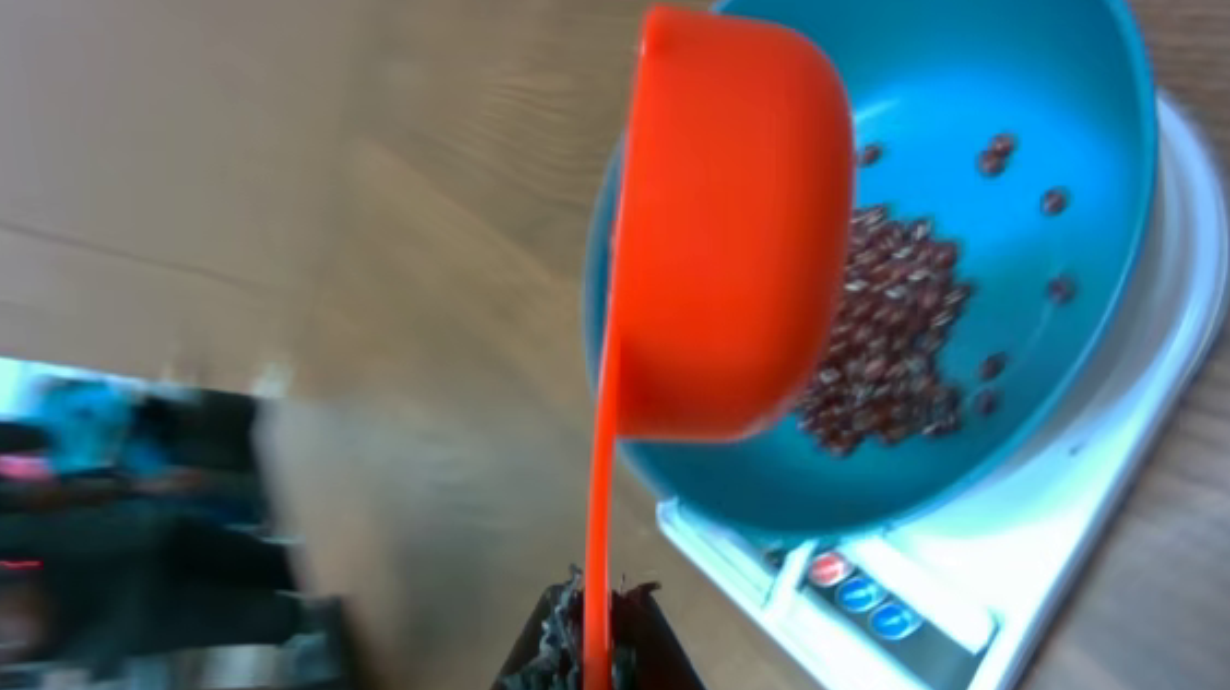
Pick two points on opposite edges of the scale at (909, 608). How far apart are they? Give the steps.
Actual size ≈ 17.6 cm
Opposite edges: (789, 651), (1229, 292)
Size in the image = √((1229 − 789)² + (651 − 292)²) = 568 px
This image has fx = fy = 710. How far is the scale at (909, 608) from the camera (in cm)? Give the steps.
Distance = focal length × actual size / size in the image = 710 × 17.6 / 568 = 22.0 cm
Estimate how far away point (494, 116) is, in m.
0.567
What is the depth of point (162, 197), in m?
0.789
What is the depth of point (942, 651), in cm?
21.7
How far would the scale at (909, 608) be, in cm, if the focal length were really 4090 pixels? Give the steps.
Distance = focal length × actual size / size in the image = 4090 × 17.6 / 568 = 126.7 cm
